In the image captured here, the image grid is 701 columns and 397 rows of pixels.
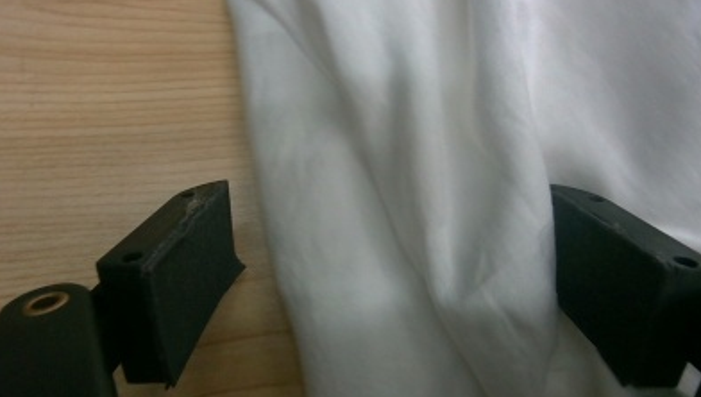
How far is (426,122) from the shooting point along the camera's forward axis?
0.331ft

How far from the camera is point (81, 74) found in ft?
0.43

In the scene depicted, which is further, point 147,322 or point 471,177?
point 471,177

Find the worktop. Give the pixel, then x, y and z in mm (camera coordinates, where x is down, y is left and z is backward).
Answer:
[86, 95], at (-35, 89, -128)

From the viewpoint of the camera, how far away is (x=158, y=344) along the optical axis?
0.219ft

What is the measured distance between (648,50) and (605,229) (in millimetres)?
94

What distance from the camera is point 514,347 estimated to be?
3.42 inches

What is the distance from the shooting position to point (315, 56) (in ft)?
0.39

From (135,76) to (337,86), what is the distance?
0.07 metres

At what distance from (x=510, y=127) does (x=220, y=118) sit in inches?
3.58

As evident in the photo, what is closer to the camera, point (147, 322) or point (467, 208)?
point (147, 322)

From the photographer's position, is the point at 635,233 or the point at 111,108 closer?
the point at 635,233

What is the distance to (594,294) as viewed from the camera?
0.269ft

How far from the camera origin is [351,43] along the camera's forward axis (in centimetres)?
11.3

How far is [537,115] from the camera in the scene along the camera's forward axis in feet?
0.40

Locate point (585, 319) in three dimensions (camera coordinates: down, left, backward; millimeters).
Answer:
(26, -51, -84)

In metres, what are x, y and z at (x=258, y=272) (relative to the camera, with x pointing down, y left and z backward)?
(0.019, 0.023, -0.099)

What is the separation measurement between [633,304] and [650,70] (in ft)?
0.32
